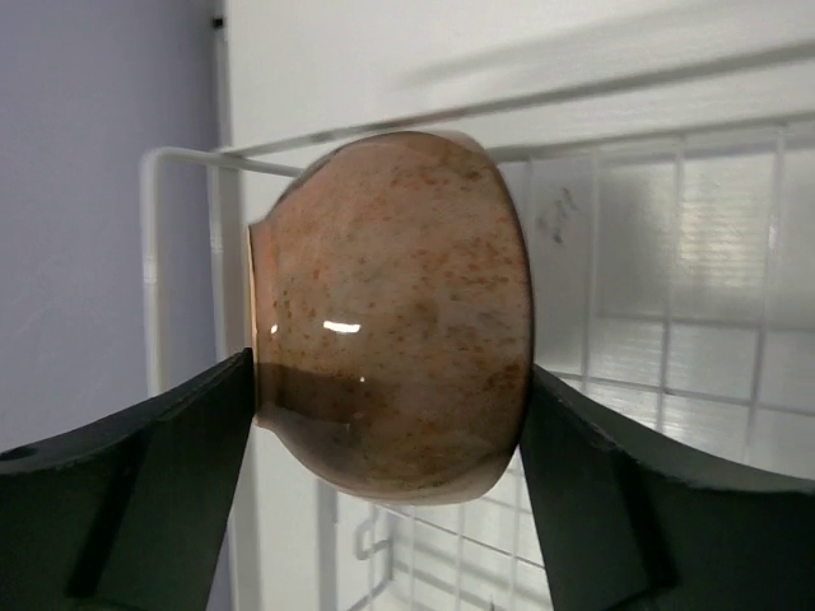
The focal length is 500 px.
**Question:** which way must the dish rack @ (669,236) travel sideways to end up centred in the photo?
**Answer:** left

**Question:** Toward which side of the frame must the speckled tan-brown bowl @ (391,266) be moved to get to the dish rack @ (669,236)? Say left or right.
**Answer:** right

**Question:** The dish rack @ (669,236) is fixed in place. Closer to the camera or farther from it: which way does the speckled tan-brown bowl @ (391,266) have to go to reach it?
**Answer:** farther

